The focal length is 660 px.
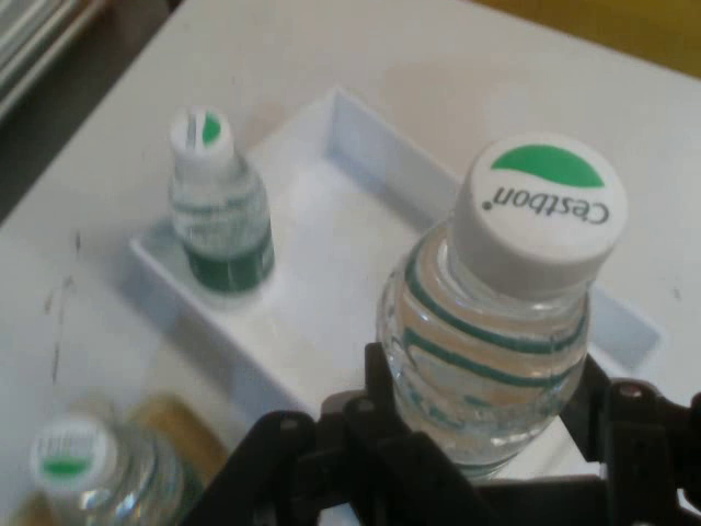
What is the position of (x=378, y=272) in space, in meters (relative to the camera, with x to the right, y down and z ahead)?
(0.022, 0.008, 0.528)

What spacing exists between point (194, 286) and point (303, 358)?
9.6cm

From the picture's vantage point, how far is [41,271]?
1.701 feet

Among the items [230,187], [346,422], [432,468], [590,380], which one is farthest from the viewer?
[230,187]

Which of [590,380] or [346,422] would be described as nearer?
[346,422]

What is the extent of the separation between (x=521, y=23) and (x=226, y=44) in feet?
0.953

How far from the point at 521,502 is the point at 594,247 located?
0.148 feet

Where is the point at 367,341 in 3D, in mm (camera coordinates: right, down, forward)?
(12, 60, 502)

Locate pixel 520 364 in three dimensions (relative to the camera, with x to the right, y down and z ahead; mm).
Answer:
(36, 22, 141)

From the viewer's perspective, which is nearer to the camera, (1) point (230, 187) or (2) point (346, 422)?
(2) point (346, 422)

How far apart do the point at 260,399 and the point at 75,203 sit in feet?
0.747

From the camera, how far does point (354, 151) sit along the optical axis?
566 mm

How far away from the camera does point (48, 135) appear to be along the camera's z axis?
2.388ft

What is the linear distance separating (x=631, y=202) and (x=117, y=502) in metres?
0.468

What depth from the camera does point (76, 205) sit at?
546 millimetres

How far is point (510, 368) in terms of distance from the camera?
14.2 cm

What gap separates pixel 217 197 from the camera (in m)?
0.375

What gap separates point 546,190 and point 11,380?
0.464m

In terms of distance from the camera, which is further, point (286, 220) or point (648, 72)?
point (648, 72)

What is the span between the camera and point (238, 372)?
19.27 inches

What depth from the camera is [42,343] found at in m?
0.493

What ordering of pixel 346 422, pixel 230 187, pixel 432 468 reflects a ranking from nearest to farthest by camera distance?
pixel 432 468, pixel 346 422, pixel 230 187

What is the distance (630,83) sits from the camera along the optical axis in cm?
63.1
